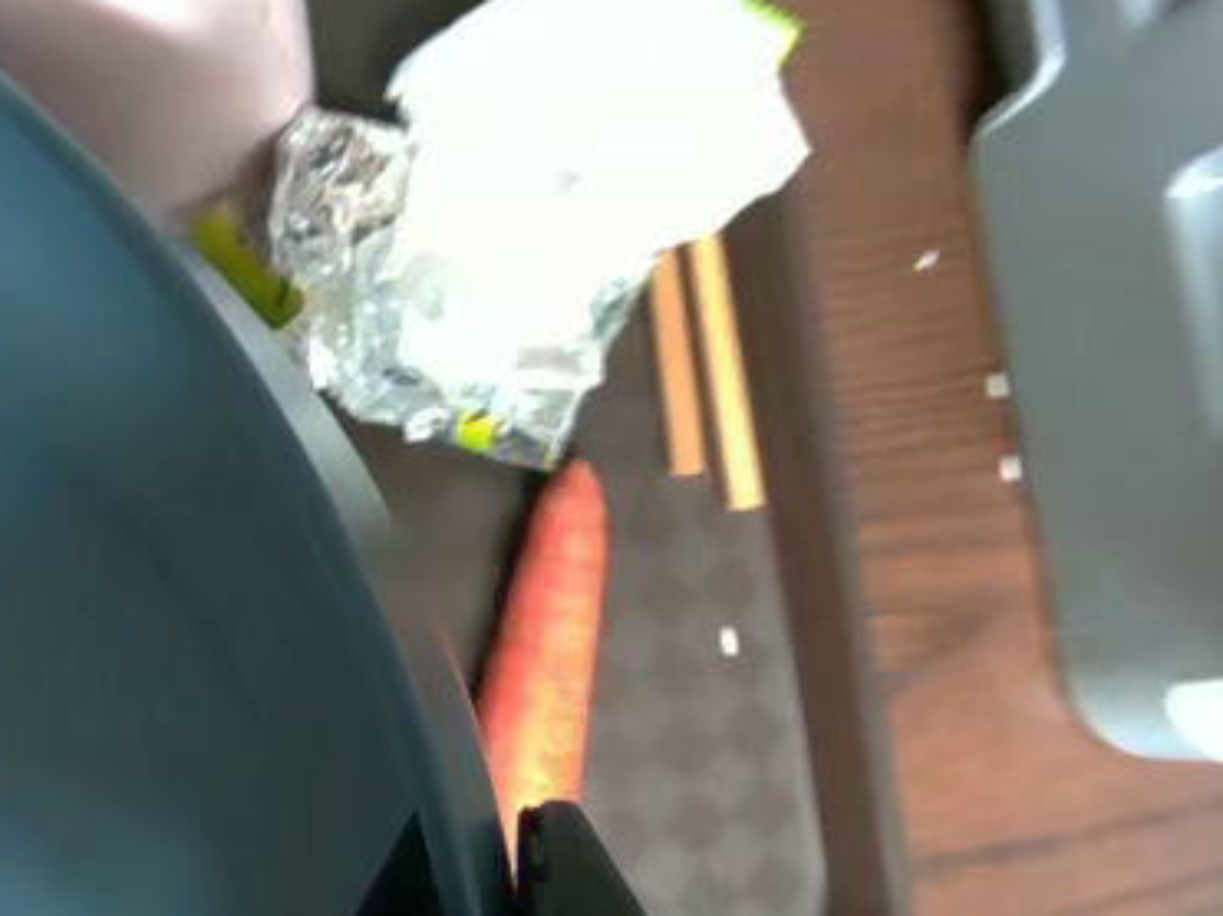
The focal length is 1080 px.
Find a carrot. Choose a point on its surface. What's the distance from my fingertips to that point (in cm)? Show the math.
Where the fingertips would meet: at (488, 855), depth ~ 9.5 cm
Carrot: at (532, 700), depth ~ 22.5 cm
Forward = object depth - fingertip depth = 22.5 - 9.5 = 13.0 cm
Right of the fingertips ~ 0.8 cm
Down from the fingertips ~ 1.3 cm
Total distance = sqrt(forward**2 + right**2 + down**2) = sqrt(13.0**2 + 0.8**2 + 1.3**2) = 13.1 cm
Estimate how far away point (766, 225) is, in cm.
27.2
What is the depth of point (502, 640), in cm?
23.3
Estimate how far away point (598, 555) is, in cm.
24.2
